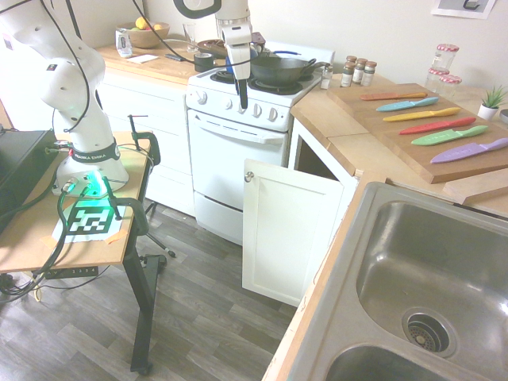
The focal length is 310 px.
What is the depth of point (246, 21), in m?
0.758
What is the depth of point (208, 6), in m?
0.707
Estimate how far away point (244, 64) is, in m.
0.758
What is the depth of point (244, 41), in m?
0.737
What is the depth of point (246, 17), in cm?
75.3
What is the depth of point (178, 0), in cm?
69.8
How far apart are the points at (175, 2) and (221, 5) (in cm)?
10.4
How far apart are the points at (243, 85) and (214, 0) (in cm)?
20.5
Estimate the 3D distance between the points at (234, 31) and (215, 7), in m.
0.064
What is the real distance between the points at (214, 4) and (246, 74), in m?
0.165
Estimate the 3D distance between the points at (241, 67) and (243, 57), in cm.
2.2
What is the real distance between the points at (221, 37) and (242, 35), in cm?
6.8
